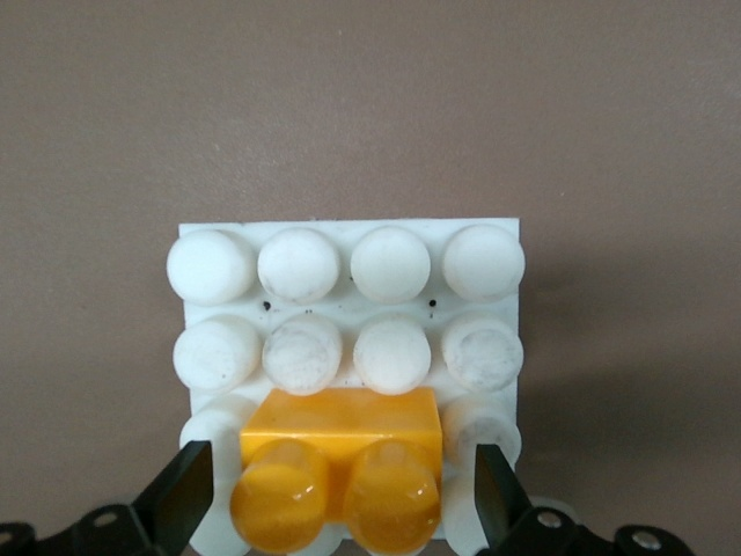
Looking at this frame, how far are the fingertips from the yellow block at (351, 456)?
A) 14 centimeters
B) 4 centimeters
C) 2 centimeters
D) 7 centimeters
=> C)
